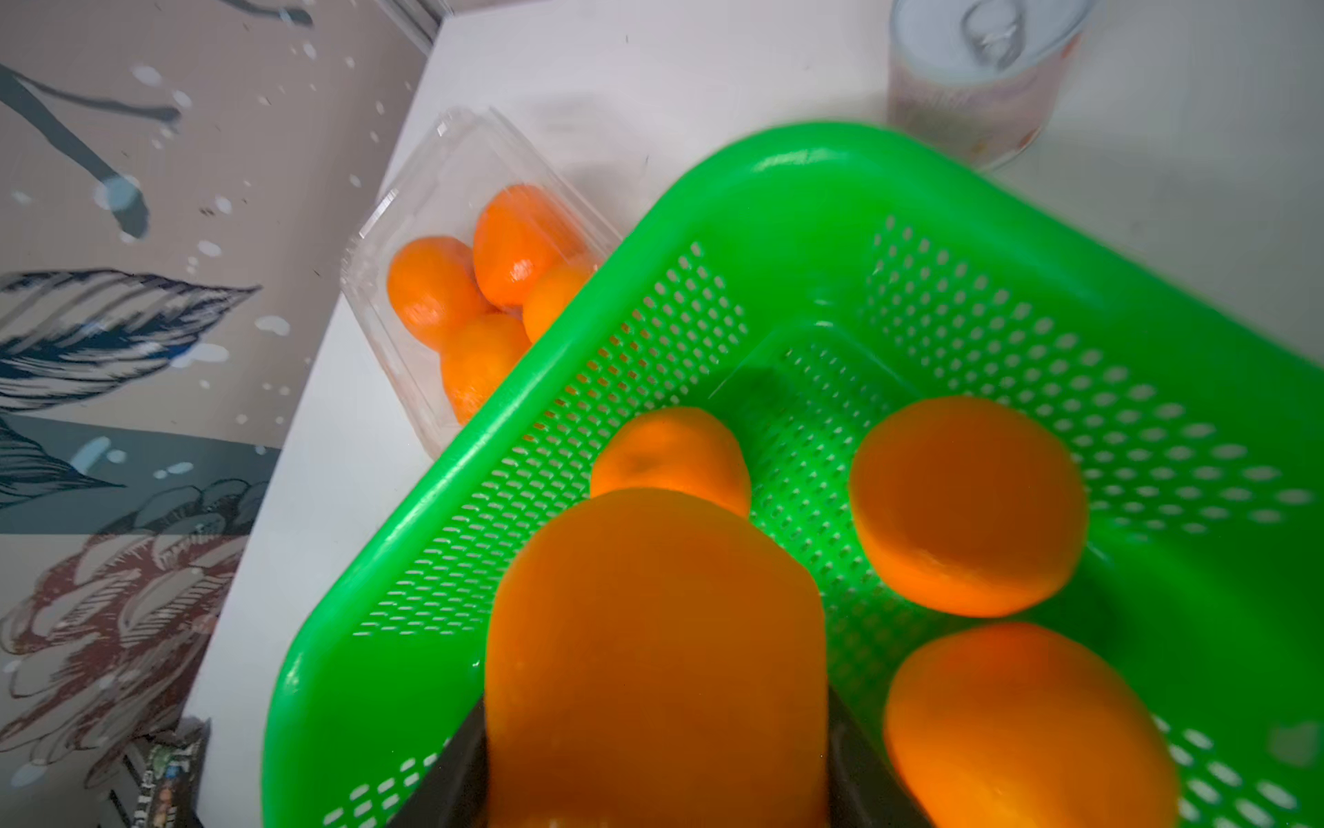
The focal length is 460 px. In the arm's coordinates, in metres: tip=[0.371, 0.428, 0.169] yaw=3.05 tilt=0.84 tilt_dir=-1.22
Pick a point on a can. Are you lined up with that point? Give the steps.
Can: pixel (981, 56)
Spot straight below the gripper: (793, 601)
Error right in the image ≈ 0.100 m
Error up in the image ≈ 0.205 m
Image right, in the arm's axes = (cos(yaw), sin(yaw)) = (cos(3.05), sin(3.05)) = (-0.996, 0.091)
Image up, in the arm's axes = (-sin(yaw), cos(yaw)) = (-0.091, -0.996)
Move = error right × image right + error up × image up = 0.100 × (-0.996, 0.091) + 0.205 × (-0.091, -0.996) = (-0.118, -0.195) m
Goal = tip + move = (0.371, 0.428) + (-0.118, -0.195) = (0.253, 0.233) m
Length of the move = √((-0.118)² + (-0.195)²) = 0.228 m
Lined up (within 0.02 m)? 0.228 ≥ 0.02, so no
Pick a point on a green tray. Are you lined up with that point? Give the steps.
Green tray: pixel (834, 280)
Spot straight below the gripper: (793, 601)
Error right in the image ≈ 0.035 m
Error up in the image ≈ 0.136 m
Image right, in the arm's axes = (cos(yaw), sin(yaw)) = (cos(3.05), sin(3.05)) = (-0.996, 0.091)
Image up, in the arm's axes = (-sin(yaw), cos(yaw)) = (-0.091, -0.996)
Move = error right × image right + error up × image up = 0.035 × (-0.996, 0.091) + 0.136 × (-0.091, -0.996) = (-0.047, -0.132) m
Goal = tip + move = (0.371, 0.428) + (-0.047, -0.132) = (0.324, 0.296) m
Length of the move = √((-0.047)² + (-0.132)²) = 0.140 m
Lined up (within 0.02 m)? 0.140 ≥ 0.02, so no
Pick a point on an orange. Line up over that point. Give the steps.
Orange: pixel (967, 487)
Spot straight below the gripper: (793, 601)
Error right in the image ≈ 0.071 m
Error up in the image ≈ 0.043 m
Image right, in the arm's axes = (cos(yaw), sin(yaw)) = (cos(3.05), sin(3.05)) = (-0.996, 0.091)
Image up, in the arm's axes = (-sin(yaw), cos(yaw)) = (-0.091, -0.996)
Move = error right × image right + error up × image up = 0.071 × (-0.996, 0.091) + 0.043 × (-0.091, -0.996) = (-0.075, -0.036) m
Goal = tip + move = (0.371, 0.428) + (-0.075, -0.036) = (0.296, 0.392) m
Length of the move = √((-0.075)² + (-0.036)²) = 0.083 m
Lined up before moving (within 0.02 m)? 0.083 ≥ 0.02, so no
